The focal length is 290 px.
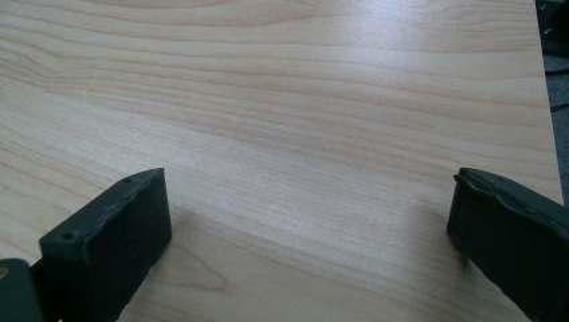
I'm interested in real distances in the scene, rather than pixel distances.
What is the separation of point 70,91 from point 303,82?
0.101 m

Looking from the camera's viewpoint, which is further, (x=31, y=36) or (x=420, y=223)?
(x=31, y=36)

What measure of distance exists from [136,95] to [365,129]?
9.7 centimetres

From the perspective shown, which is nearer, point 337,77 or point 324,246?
point 324,246

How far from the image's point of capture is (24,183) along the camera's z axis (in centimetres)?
10.6

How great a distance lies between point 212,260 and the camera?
93 mm

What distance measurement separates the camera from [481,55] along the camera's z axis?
0.133 meters

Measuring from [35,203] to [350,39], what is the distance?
144 millimetres

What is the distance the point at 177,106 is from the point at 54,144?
49 millimetres

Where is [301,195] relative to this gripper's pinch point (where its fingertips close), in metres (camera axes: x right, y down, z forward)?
(-0.003, 0.006, -0.009)

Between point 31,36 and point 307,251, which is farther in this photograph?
point 31,36

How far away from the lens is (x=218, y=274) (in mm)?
91

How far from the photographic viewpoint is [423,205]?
0.331 ft

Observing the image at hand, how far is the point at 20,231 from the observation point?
9.8 centimetres

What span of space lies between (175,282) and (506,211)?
91 millimetres

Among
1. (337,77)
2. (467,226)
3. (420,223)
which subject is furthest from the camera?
(337,77)

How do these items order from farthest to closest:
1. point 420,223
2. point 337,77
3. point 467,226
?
point 337,77, point 420,223, point 467,226

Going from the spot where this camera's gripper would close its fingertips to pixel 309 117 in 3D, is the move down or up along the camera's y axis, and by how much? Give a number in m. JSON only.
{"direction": "up", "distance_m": 0.024}

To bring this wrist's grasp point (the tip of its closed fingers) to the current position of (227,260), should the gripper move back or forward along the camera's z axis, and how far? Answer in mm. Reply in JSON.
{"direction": "back", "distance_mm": 19}

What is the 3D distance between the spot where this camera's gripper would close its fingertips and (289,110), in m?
0.029

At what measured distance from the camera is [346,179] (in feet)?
0.347

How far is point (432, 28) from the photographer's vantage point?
142 mm

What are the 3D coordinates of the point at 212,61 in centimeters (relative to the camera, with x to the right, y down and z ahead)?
(-3.2, -4.5, 13.2)

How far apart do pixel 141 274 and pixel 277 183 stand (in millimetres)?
51

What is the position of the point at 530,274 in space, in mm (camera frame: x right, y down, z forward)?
(52, 24, 61)

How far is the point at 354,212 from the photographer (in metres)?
0.100

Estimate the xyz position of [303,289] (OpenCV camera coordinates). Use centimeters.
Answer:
(0.6, 3.9, 8.9)
